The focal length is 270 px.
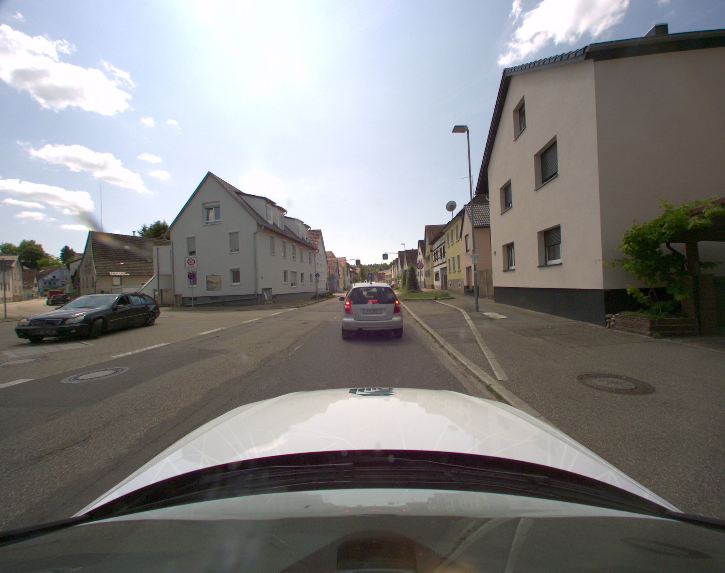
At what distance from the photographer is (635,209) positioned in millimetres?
6823

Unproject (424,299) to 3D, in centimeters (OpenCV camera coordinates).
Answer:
(449, 116, 2155)

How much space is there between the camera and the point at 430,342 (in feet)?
23.1

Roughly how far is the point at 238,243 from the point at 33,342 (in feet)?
50.5

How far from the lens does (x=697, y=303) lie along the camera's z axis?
5681 millimetres

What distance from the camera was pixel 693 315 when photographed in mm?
5721

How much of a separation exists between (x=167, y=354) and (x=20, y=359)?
305cm

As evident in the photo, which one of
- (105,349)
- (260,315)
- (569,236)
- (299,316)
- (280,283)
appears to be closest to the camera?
(105,349)

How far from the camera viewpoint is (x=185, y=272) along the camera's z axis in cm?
2374

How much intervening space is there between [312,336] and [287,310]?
993 cm

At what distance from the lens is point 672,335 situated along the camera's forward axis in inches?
225

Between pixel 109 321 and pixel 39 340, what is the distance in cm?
167

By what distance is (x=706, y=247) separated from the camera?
6638mm

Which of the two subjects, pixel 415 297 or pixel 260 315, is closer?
pixel 260 315

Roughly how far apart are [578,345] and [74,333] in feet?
43.7

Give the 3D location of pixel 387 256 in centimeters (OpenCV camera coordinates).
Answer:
(311, -423, 4152)

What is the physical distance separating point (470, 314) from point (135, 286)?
116ft

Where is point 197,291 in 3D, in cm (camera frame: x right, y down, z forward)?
(-1468, 53, 2338)

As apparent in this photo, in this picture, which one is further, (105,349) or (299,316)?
(299,316)

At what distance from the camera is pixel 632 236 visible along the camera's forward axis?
588cm

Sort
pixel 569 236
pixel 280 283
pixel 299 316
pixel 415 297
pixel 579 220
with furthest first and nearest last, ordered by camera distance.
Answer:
pixel 280 283
pixel 415 297
pixel 299 316
pixel 569 236
pixel 579 220

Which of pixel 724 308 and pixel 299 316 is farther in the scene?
pixel 299 316

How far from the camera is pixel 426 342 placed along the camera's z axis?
7049 millimetres
